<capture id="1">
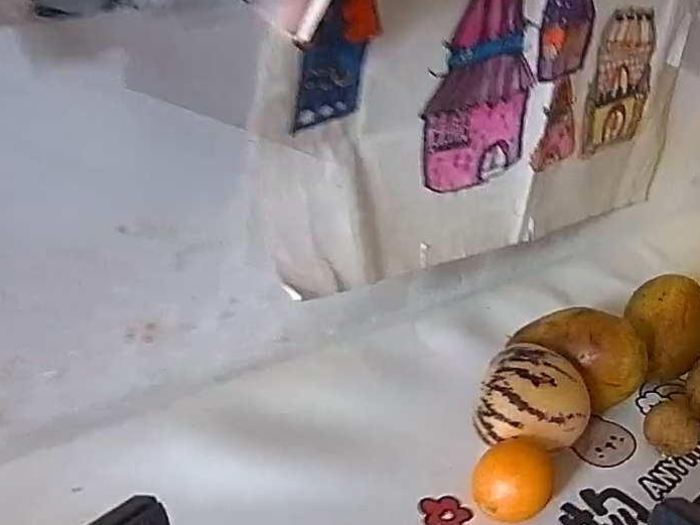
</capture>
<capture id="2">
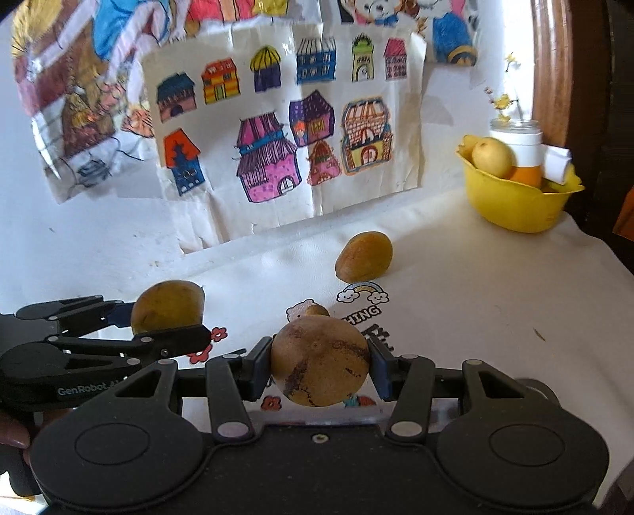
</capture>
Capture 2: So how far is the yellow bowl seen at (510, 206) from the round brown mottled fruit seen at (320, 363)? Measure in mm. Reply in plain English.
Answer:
It's about 369 millimeters.
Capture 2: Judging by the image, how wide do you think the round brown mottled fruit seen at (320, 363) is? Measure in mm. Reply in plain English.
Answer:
Close to 41 millimeters.
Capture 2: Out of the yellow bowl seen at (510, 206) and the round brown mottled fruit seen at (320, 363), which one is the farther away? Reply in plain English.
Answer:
The farther one is the yellow bowl.
